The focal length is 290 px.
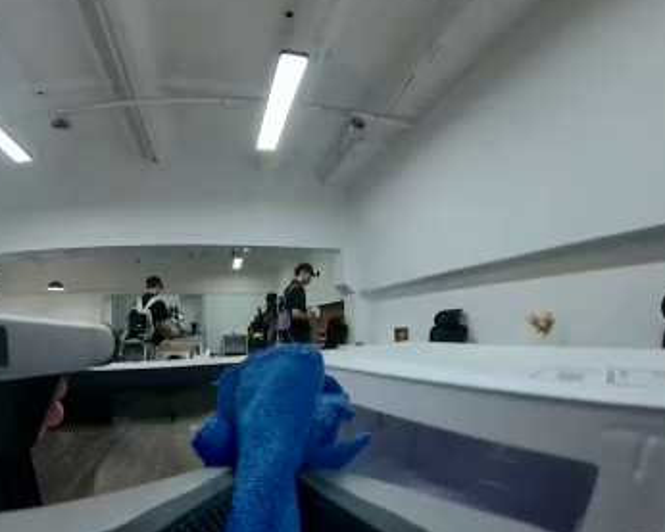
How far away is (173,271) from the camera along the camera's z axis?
4440 mm

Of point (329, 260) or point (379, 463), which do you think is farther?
point (329, 260)

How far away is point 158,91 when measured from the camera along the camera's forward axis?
8.153ft

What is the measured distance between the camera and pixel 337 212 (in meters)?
4.216

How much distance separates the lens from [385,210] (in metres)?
3.473

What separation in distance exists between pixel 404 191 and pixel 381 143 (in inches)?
26.39

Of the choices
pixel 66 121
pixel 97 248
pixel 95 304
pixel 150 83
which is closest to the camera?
pixel 66 121

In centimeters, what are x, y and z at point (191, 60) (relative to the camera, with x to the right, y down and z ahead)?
(-116.1, -193.7, 226.0)

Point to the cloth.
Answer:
[264, 486]

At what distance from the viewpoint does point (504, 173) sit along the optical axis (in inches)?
80.01

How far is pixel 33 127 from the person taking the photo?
2.246m

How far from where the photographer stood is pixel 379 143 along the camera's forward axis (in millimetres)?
3344

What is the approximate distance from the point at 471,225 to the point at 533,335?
0.941 meters

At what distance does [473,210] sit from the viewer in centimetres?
231.3

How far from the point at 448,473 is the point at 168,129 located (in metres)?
3.923

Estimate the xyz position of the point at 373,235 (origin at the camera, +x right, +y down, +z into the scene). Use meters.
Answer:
(0.510, -0.381, 3.693)

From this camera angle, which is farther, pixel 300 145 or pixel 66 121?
pixel 300 145

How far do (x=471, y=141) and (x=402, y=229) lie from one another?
3.715 ft
